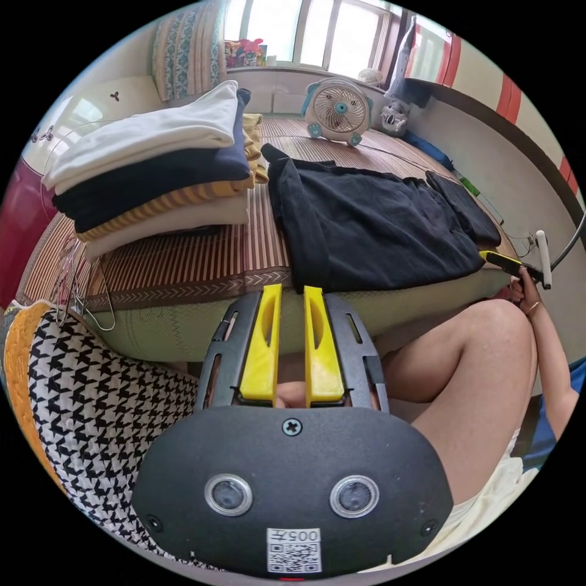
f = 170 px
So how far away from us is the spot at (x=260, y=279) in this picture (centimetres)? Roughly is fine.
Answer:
About 23 centimetres.
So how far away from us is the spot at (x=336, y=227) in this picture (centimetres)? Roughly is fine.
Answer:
About 29 centimetres.
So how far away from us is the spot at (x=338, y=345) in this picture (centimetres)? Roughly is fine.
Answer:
About 8 centimetres.
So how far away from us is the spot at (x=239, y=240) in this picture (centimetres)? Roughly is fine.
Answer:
About 26 centimetres.
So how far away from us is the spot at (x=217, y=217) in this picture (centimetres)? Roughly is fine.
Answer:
About 21 centimetres.
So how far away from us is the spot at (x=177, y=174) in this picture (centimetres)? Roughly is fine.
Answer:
About 12 centimetres.
